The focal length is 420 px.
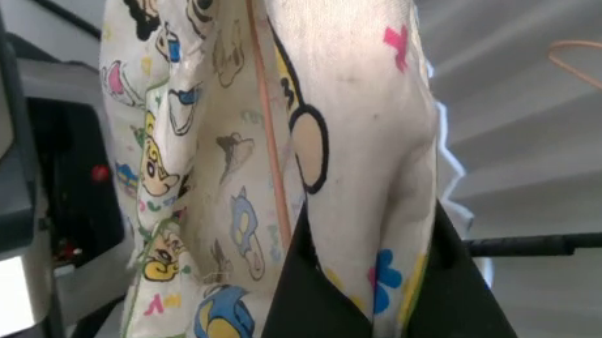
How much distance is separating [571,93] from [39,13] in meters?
1.363

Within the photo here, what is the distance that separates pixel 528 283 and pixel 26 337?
1.371m

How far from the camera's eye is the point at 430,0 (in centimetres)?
146.9

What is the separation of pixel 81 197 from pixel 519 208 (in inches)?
46.12

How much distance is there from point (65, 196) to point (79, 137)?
11.0 centimetres

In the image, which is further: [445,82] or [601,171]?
[445,82]

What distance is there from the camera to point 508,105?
4.106ft

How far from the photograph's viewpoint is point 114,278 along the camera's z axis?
2.633 ft

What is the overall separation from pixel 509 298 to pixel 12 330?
55.98 inches

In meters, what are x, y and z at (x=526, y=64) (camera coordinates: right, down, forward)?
(0.663, -0.306, 1.180)

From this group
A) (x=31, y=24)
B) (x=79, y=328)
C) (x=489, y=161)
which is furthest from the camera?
(x=489, y=161)

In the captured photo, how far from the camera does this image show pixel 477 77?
1.331m

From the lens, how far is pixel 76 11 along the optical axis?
105.1 centimetres

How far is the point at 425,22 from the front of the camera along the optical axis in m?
1.491

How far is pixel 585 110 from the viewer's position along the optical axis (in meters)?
1.046

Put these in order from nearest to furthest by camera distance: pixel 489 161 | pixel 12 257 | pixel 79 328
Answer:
pixel 12 257 < pixel 79 328 < pixel 489 161

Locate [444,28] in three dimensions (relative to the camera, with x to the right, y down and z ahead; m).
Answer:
(0.505, -0.495, 1.427)

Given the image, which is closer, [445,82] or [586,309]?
[586,309]

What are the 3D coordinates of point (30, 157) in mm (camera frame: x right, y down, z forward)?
(-213, -10, 342)

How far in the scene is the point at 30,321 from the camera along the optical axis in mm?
299

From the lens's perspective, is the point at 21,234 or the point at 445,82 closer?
the point at 21,234

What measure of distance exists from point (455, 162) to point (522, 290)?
1.542ft

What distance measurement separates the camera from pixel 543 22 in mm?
1109
